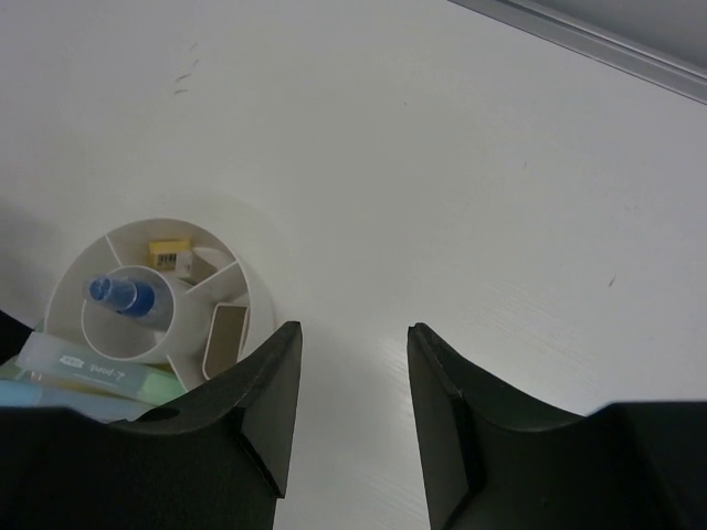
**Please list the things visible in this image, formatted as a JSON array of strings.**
["white round divided organizer", "bottle with a blue cap", "yellow and white block-shaped item", "marker with a green end", "light blue marker-like object", "white surface", "grey metal rail", "black gripper fingers"]

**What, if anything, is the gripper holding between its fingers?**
The gripper is not holding anything between its fingers.

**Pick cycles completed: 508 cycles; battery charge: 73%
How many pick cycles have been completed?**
A total of 508 pick cycles have been completed.

**How far would I have to move to get from the point near [225, 336] to the dish near [255, 288] in a straight line? (Unit: millimetres)**
The distance of the point near [225, 336] from the dish near [255, 288] is about 42 millimetres.

**Tell me if the dish near [255, 288] is beyond 200 millimetres from the camera.**
yep

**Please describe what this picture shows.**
The picture shows a white surface viewed from above between two black gripper fingers, with a round divided organizer holding small items and several markers at the left.

